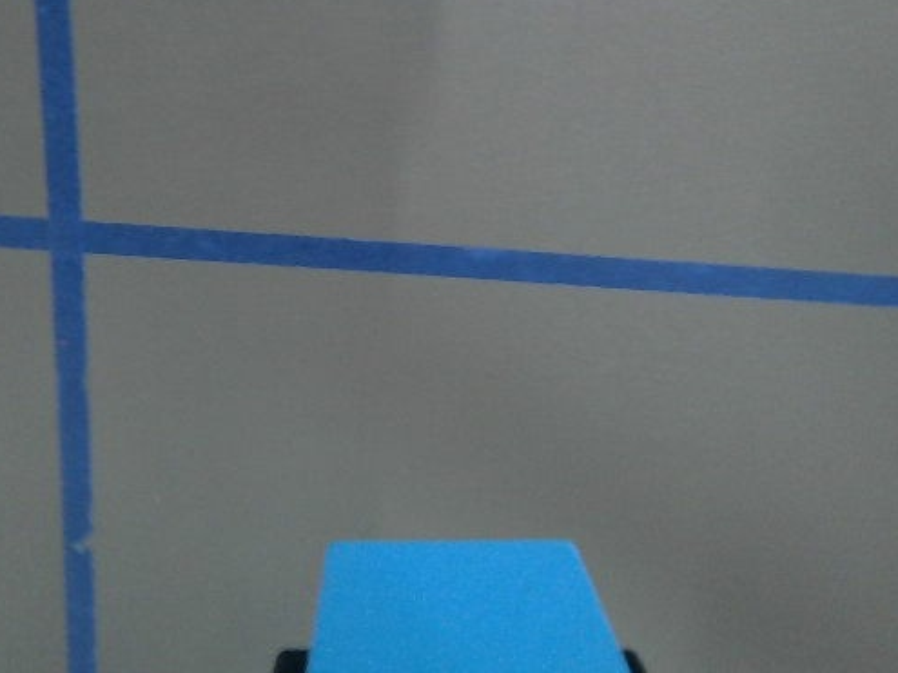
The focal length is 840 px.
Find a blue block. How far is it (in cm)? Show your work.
Pixel: (474, 604)
Edge pixels: (320, 606), (599, 606)
Span in the image = 599 - 320 = 279 px
True span ~ 4.7 cm
Depth = focal length * true span / span in the image = 840 * 4.7 / 279 = 14.2 cm
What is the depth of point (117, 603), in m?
0.280
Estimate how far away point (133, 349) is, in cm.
25.9
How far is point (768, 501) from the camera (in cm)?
27.2
